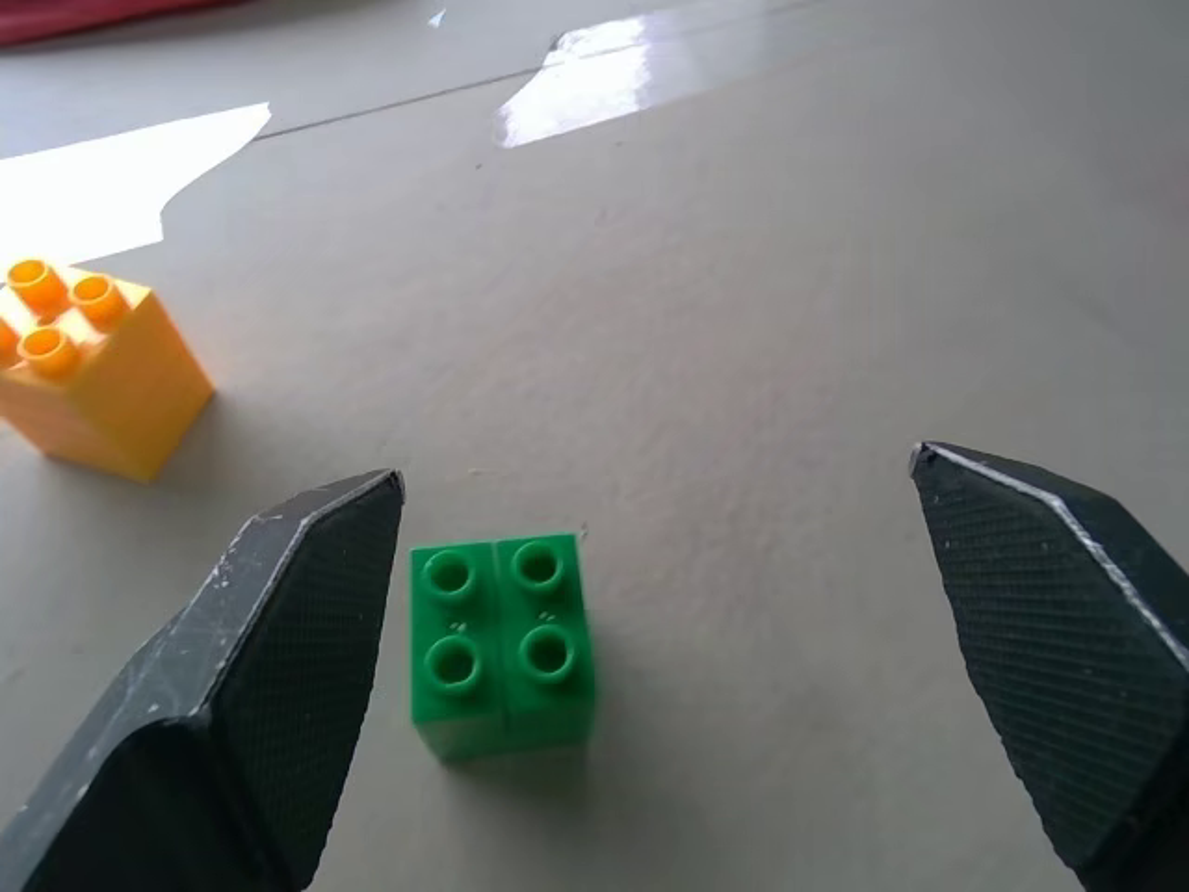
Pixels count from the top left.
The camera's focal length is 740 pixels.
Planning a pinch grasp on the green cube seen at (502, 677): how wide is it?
Around 3.0 cm.
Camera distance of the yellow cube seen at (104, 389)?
Around 16.2 cm.
